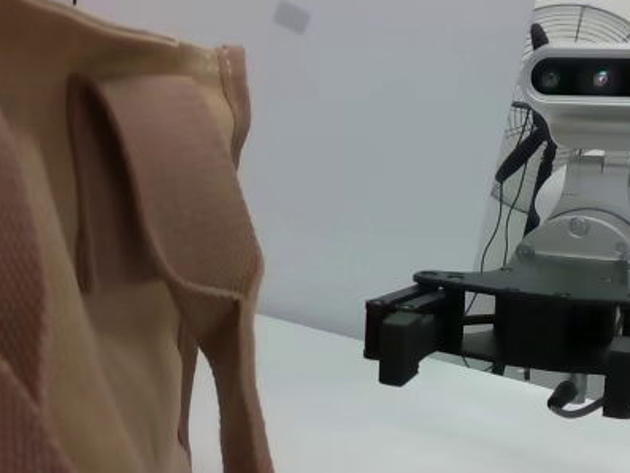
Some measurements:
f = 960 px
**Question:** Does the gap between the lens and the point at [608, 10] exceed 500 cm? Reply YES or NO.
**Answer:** NO

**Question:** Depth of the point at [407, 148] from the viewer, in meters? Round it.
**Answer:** 0.83 m

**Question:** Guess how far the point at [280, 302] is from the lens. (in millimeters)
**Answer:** 872 mm

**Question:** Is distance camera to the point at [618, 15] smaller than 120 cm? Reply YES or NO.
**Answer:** NO

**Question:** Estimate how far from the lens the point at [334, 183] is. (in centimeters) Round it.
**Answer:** 85 cm

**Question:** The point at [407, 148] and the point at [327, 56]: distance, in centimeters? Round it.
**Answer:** 10 cm

